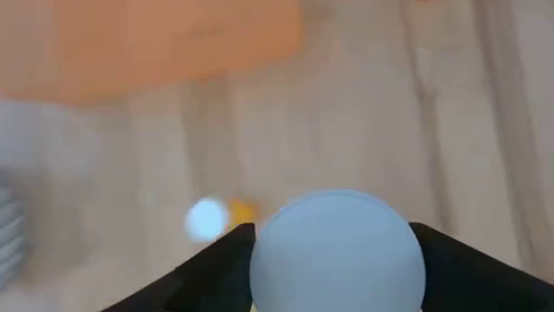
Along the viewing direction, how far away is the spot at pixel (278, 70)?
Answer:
From the lens, the spot at pixel (278, 70) is about 0.291 meters away.
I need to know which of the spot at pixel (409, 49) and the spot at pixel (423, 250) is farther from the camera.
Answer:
For the spot at pixel (409, 49) versus the spot at pixel (423, 250), the deeper object is the spot at pixel (409, 49).
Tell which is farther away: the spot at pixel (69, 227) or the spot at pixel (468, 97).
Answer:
Out of the spot at pixel (69, 227) and the spot at pixel (468, 97), the one further from the camera is the spot at pixel (69, 227).
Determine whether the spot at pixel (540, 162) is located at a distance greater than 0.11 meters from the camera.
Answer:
yes
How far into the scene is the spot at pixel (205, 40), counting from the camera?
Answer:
The depth of the spot at pixel (205, 40) is 0.312 meters.
